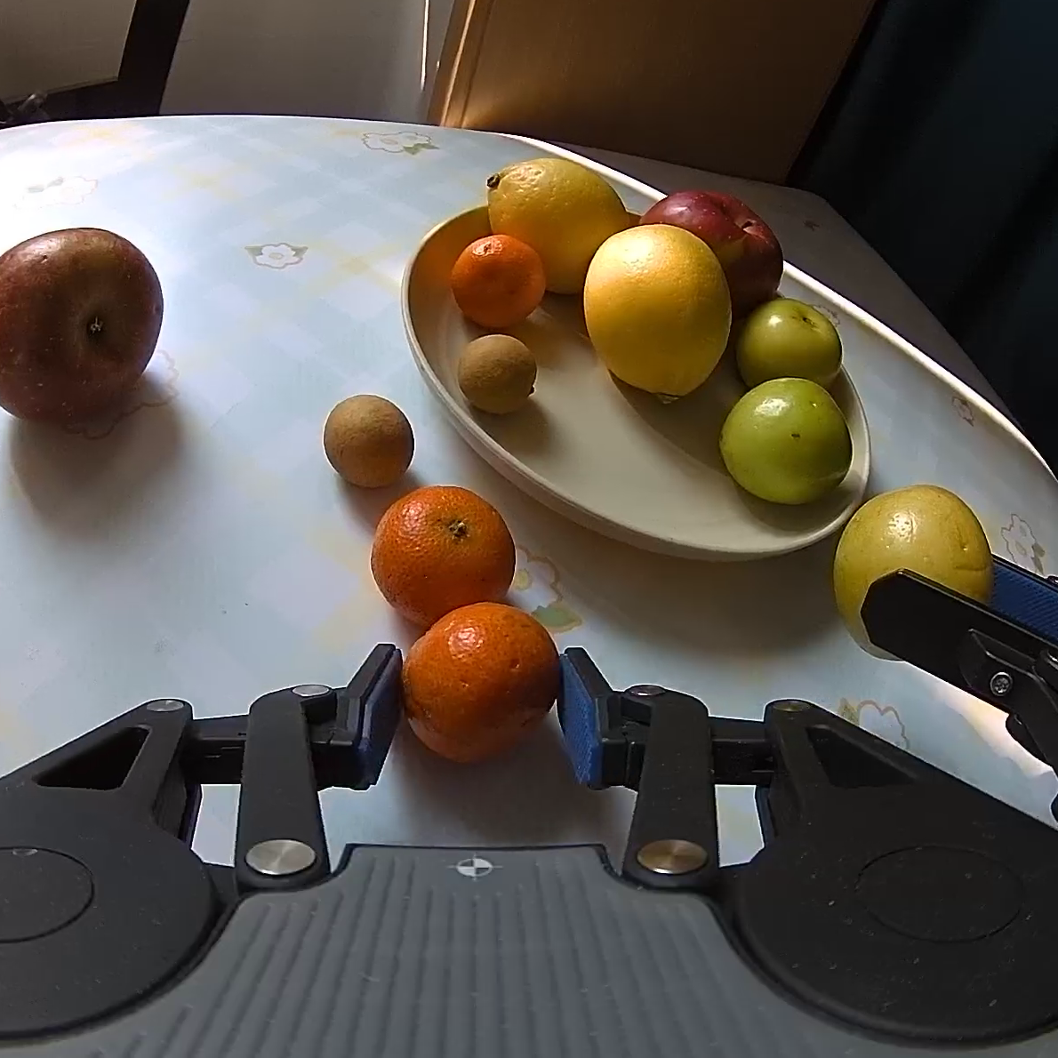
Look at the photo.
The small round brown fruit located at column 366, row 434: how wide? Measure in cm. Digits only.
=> 2.6
